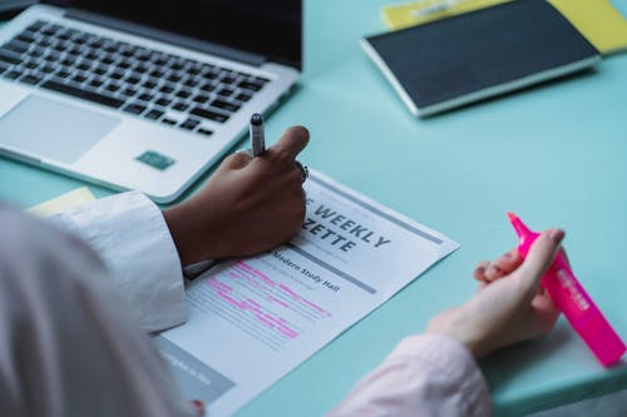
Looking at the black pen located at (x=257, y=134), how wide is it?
0.01 metres
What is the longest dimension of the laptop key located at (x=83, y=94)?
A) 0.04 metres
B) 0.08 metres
B)
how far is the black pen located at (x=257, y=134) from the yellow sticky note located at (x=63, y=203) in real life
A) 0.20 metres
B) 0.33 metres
A)
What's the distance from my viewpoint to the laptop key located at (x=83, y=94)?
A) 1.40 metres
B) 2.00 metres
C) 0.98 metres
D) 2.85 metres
A)
